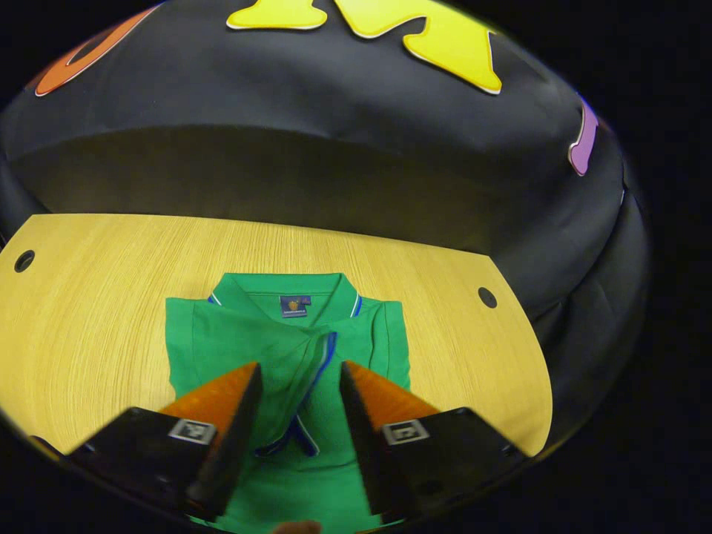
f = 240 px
How far away from the viewer does the spot at pixel column 166, row 417 sit?
4.8 centimetres
Give me the depth of the spot at pixel column 368, row 146.
24.5 centimetres
Figure out whether the spot at pixel column 262, row 96 or the spot at pixel column 300, row 139 is nearer the camera.
the spot at pixel column 262, row 96
For the spot at pixel column 360, row 401 and the spot at pixel column 174, row 409, how much farther from the camera is the first?
3.6 centimetres
i need the depth for the spot at pixel column 248, row 353
18.7 centimetres
